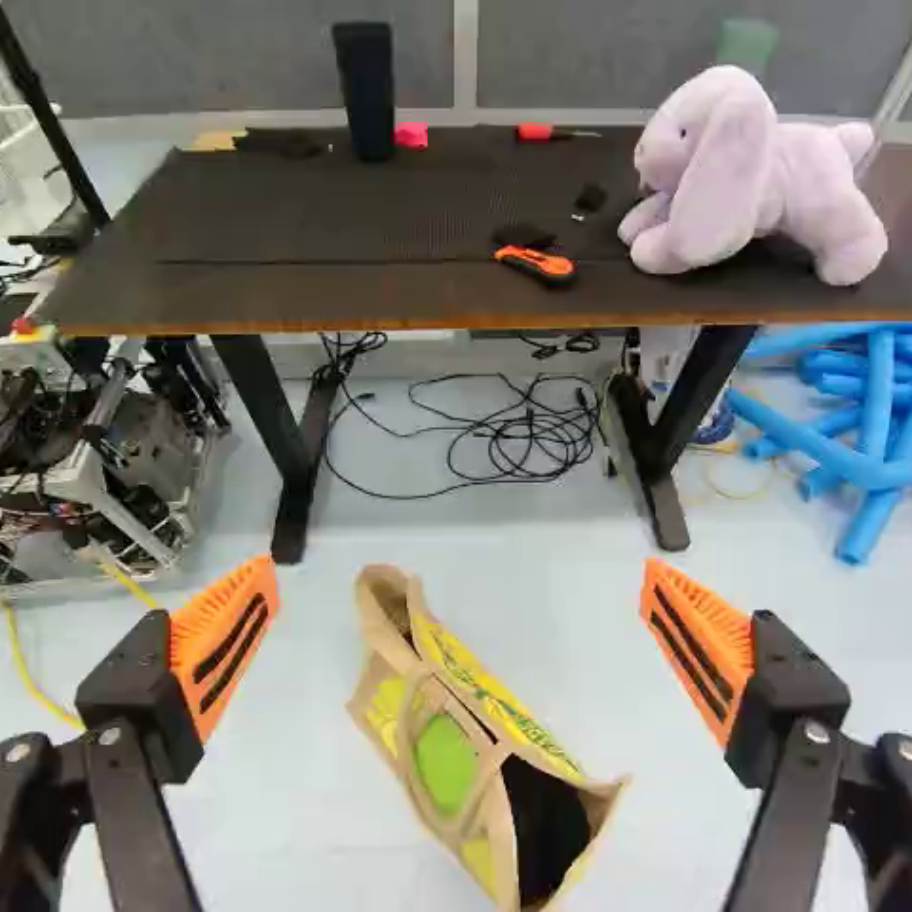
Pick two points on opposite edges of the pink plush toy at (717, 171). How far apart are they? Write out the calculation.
Real size ≈ 23.7 cm
Endpoints: (635, 166), (853, 180)
Size in pixels = √((853 − 635)² + (180 − 166)²) = 218 px
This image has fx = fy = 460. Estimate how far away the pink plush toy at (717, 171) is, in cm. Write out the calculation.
Distance from the camera = focal length × real size / size in pixels = 460 × 23.7 / 218 = 50.0 cm
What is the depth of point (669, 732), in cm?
82.3
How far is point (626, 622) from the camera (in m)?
0.946
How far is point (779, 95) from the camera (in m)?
0.856
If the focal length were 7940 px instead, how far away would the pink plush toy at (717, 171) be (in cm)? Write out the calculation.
Distance from the camera = focal length × real size / size in pixels = 7940 × 23.7 / 218 = 863.2 cm
